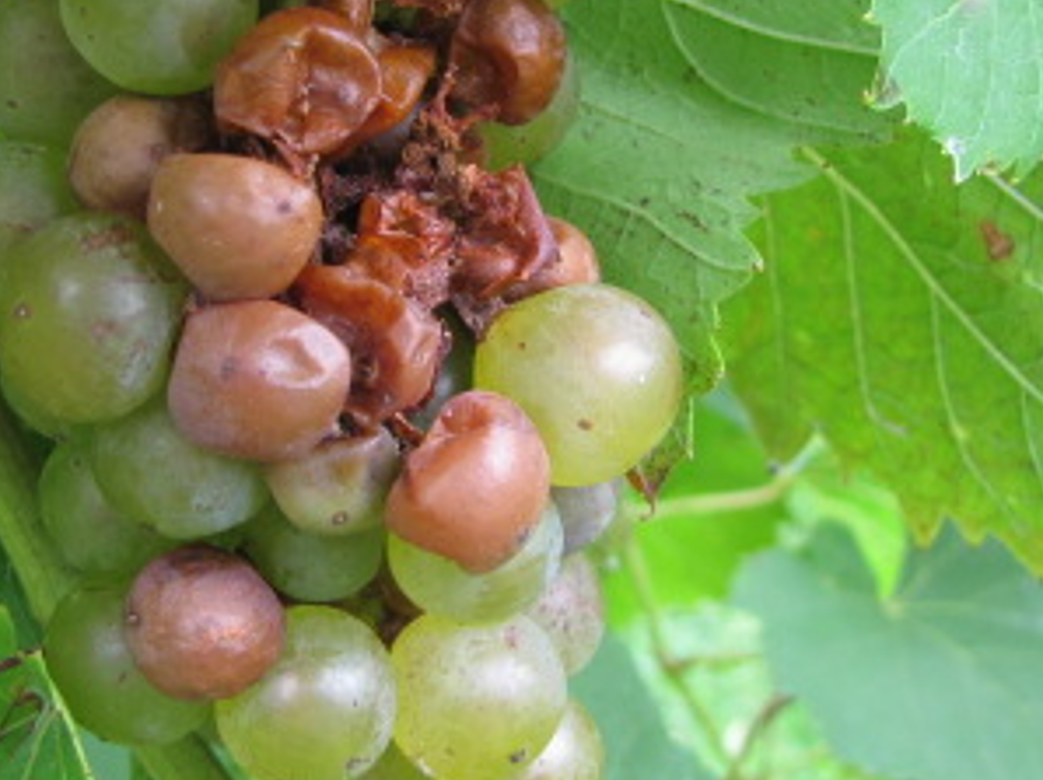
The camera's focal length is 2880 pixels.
how much farther is the grape leaf @ <719, 50> compared to the brown rotted berry @ <257, 379>
Report lengths in millimeters. Roughly is fine.
Approximately 51 mm.
Point <271, 428> — depth (millimeters)? Roughly is fine.
Approximately 199 mm.
From the camera, how far is point <526, 701> (millimeters)? Roughly is fine.
Approximately 213 mm.
Give the depth of point <243, 50> relative to the camera. Report lengths in millimeters. Roughly is fine.
Approximately 202 mm.
What distance separates point <477, 477> from the camera (millimeters)? Roughly is fine.
Approximately 200 mm.
Find the distance between the grape leaf @ <719, 50> and point <243, 50>. Report lengths in millimeters. Roughly is fine.
Approximately 61 mm.
